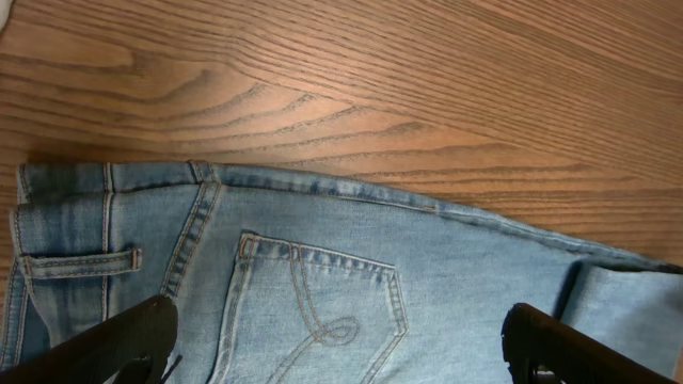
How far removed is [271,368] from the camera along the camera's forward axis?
0.788 feet

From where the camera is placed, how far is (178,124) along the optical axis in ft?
0.661

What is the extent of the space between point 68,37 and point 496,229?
12.61 inches

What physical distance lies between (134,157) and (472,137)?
0.234m

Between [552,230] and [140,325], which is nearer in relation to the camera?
[140,325]

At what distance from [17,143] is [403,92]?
0.227m

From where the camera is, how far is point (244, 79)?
8.22 inches

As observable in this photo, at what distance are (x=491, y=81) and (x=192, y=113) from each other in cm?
21.7

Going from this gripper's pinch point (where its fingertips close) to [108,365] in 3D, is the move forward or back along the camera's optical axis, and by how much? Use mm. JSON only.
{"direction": "back", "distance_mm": 26}

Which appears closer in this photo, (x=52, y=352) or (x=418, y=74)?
(x=52, y=352)

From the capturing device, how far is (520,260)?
1.034 ft

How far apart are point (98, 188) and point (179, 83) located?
2.92 inches

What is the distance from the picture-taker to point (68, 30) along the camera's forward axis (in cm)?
17.6

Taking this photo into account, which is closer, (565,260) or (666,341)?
(565,260)

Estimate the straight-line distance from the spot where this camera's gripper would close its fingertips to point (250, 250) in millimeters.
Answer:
141

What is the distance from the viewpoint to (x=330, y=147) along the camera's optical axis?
23.5 cm

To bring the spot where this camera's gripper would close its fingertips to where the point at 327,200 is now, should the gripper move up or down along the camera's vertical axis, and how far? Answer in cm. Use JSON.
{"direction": "up", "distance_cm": 2.9}

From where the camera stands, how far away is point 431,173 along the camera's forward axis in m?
0.265

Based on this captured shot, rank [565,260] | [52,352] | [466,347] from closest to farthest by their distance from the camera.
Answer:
[52,352] < [466,347] < [565,260]

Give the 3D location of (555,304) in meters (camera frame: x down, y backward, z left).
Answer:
(0.110, -0.341, -0.211)

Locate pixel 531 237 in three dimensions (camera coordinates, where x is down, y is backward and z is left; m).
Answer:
(0.040, -0.314, -0.173)

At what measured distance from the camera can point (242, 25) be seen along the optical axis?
0.664 feet

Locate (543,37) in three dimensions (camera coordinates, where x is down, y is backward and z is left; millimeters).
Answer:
(-125, -276, -162)

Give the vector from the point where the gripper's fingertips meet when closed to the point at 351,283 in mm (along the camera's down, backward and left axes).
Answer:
(32, -158, -7)

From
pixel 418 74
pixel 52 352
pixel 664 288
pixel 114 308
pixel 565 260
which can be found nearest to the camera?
pixel 52 352

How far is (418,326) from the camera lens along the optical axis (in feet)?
0.924

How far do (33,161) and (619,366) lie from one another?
0.820 feet
